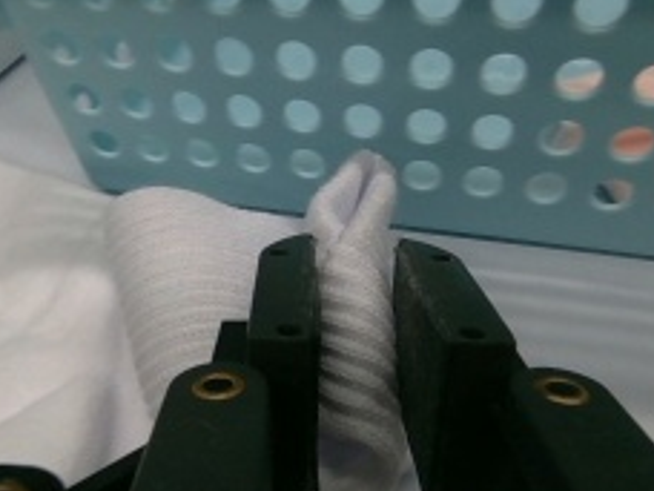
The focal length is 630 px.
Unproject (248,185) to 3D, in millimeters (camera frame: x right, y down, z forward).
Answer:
(-22, -17, 176)

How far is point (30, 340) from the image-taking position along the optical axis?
0.519 feet

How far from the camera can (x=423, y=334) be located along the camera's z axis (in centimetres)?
8.1

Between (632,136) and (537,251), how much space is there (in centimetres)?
4.1

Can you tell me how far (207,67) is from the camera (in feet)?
0.485

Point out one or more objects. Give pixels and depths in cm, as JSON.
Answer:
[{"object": "basket", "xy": [497, 84], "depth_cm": 13.4}]

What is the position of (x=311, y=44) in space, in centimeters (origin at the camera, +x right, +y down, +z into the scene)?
(-0.4, -4.3, 13.7)

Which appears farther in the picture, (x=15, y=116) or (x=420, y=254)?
(x=15, y=116)

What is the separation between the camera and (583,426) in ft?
0.208

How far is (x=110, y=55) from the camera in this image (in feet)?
0.496

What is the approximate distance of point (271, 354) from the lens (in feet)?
0.238

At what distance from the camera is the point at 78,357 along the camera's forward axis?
6.04 inches

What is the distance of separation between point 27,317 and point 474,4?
0.438 ft

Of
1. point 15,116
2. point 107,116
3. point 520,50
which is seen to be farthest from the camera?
point 15,116

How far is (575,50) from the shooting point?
124mm

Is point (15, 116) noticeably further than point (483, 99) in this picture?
Yes

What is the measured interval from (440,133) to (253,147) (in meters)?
0.049

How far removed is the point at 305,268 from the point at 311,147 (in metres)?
0.073
